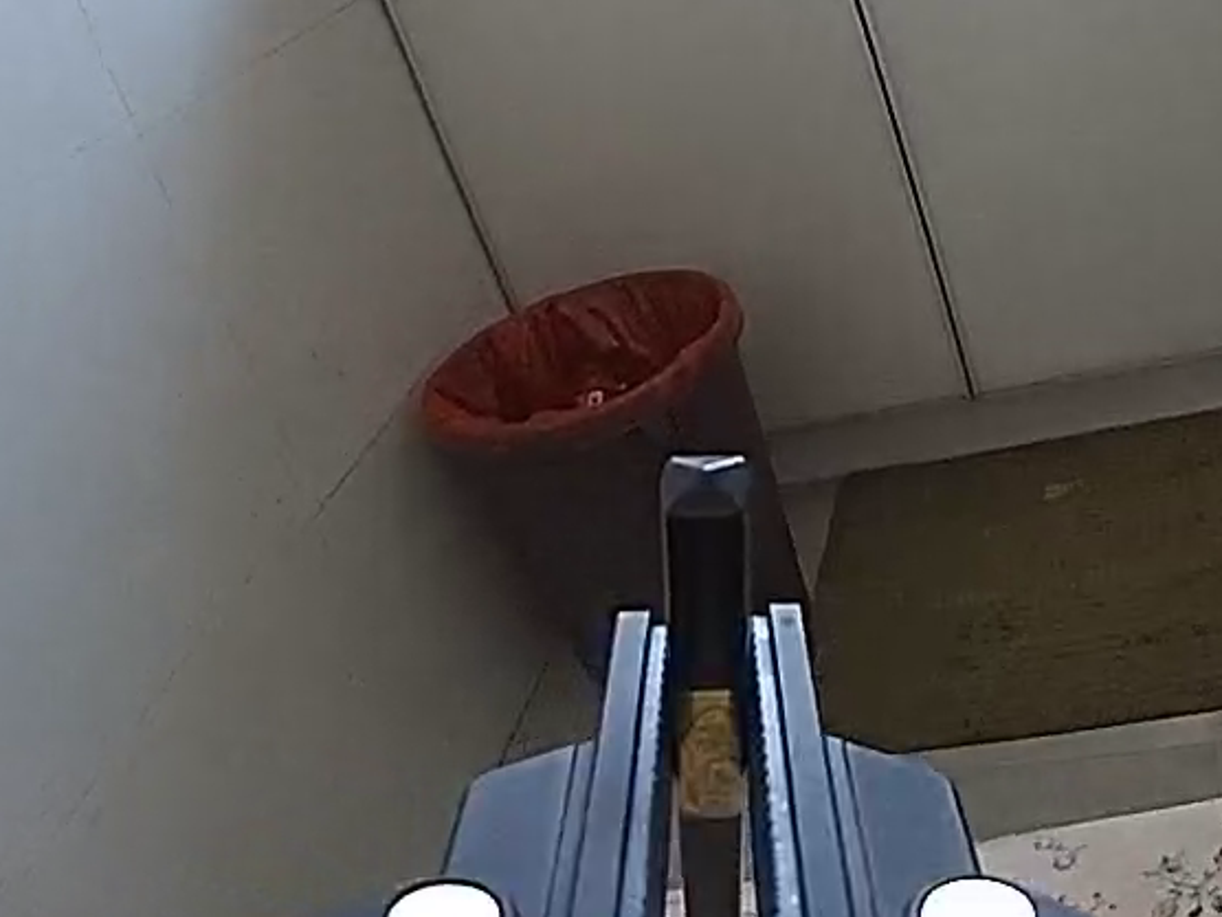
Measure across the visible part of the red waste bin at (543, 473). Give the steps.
Physical size: about 22.1 cm
Opposite edges: (486, 516), (756, 416)
Apparent size = sqrt((756 - 486)^2 + (516 - 416)^2) = 288 px
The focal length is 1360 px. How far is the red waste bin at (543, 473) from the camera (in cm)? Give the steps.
Distance = focal length * physical size / apparent size = 1360 * 22.1 / 288 = 104.4 cm
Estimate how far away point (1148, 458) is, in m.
1.175
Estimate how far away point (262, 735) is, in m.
0.841
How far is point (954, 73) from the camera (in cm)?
106.3
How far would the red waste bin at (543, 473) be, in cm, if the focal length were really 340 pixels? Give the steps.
Distance = focal length * physical size / apparent size = 340 * 22.1 / 288 = 26.1 cm
